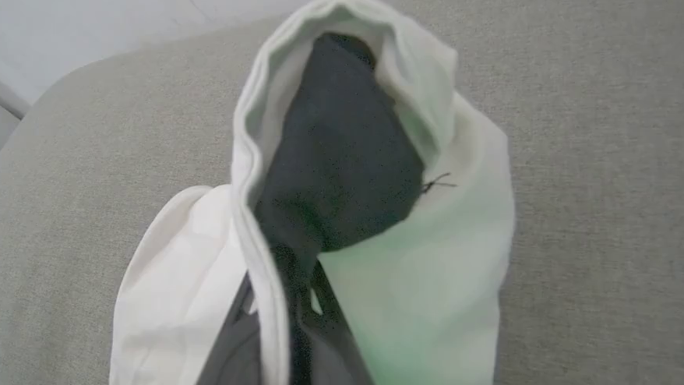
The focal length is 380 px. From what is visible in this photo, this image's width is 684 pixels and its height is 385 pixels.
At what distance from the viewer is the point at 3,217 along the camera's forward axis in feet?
1.21

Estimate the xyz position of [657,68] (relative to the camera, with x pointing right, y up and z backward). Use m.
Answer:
(0.183, 0.072, -0.249)

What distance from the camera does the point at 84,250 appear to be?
0.29m

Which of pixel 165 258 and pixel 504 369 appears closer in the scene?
pixel 504 369

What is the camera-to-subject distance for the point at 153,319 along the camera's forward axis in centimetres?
22.5

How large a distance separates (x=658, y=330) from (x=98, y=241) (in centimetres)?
35.7

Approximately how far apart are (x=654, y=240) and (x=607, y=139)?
61mm

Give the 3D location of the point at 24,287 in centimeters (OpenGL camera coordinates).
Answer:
(-27.9, -8.3, -29.6)

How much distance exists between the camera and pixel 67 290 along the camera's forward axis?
27.5 cm

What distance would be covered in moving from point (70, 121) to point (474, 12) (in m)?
0.47

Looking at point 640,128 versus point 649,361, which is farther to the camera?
point 640,128

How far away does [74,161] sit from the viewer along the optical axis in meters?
0.38

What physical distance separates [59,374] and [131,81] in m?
0.36

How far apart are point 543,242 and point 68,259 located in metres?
0.34

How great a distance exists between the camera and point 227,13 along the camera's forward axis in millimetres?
596

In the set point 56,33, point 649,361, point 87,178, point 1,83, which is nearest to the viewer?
point 649,361

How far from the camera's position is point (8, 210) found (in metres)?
0.37

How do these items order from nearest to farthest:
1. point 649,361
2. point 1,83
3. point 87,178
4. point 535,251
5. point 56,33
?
point 649,361 < point 535,251 < point 87,178 < point 56,33 < point 1,83

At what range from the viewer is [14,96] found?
2.960 ft

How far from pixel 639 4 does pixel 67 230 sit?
479mm

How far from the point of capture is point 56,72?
2.602ft

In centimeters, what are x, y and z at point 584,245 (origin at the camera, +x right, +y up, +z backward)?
(11.5, -2.6, -19.9)

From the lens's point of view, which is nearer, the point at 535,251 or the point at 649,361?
the point at 649,361
